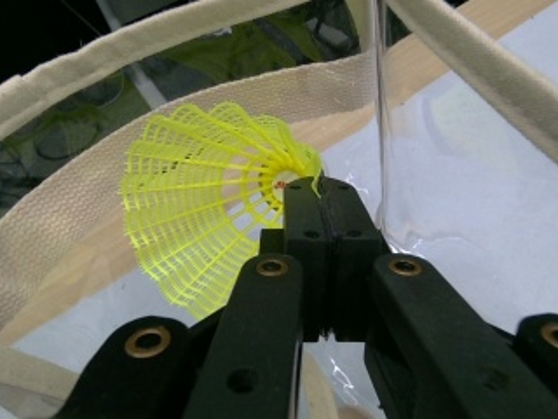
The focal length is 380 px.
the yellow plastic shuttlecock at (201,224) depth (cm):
16.3
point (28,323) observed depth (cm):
28.9
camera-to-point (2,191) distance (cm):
13.3
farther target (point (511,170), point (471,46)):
point (511,170)
